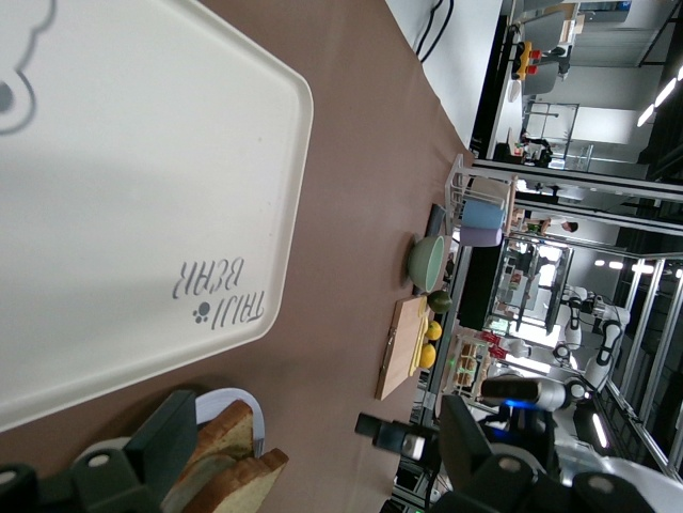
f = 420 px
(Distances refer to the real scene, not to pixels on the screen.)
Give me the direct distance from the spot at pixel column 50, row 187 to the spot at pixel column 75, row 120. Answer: Best guess: 4.0 cm.
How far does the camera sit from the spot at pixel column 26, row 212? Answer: Estimated at 21.7 cm.
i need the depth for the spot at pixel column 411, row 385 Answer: Depth: 132.0 cm.
